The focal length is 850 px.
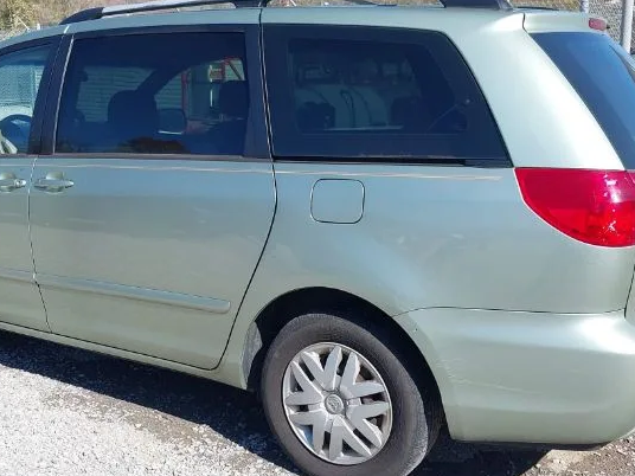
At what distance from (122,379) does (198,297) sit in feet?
3.95

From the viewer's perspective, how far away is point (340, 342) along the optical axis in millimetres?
3279

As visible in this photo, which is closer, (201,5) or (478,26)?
(478,26)

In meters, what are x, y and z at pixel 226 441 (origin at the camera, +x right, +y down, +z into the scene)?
(-0.41, 0.92, 3.83)

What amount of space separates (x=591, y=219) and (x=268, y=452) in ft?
5.67

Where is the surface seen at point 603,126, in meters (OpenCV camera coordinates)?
(0.99, -0.39, 3.00)

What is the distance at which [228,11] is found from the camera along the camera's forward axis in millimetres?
3709

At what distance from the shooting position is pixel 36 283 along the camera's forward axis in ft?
13.5

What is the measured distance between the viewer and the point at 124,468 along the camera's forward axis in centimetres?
354

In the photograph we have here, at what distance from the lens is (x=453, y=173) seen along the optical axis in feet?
9.96

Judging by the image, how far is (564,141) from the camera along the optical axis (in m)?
2.93

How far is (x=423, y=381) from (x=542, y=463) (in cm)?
85

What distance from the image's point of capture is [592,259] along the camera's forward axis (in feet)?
9.37

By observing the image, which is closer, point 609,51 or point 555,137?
point 555,137

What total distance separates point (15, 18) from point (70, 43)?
4445cm

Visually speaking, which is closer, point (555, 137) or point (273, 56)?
point (555, 137)

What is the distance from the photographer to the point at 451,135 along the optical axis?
3079 mm

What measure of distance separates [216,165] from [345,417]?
115cm

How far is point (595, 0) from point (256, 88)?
33.0 feet

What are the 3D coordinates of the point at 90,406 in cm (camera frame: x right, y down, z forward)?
(-112, 83, 415)

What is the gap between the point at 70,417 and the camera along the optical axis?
4020mm
